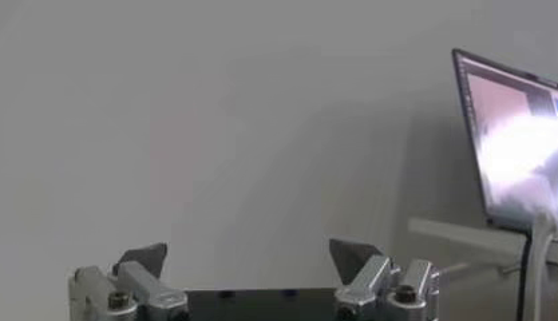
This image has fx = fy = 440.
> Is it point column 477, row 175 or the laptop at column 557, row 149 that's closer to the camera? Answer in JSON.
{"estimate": "point column 477, row 175"}
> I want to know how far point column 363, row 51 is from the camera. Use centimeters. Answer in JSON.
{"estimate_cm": 67.4}
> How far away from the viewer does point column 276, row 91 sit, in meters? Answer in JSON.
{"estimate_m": 0.618}
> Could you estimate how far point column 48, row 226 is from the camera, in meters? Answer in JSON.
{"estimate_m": 0.503}
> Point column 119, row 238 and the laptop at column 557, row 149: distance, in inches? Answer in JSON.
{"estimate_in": 24.5}
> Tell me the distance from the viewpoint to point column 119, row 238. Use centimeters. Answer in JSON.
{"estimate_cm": 53.3}
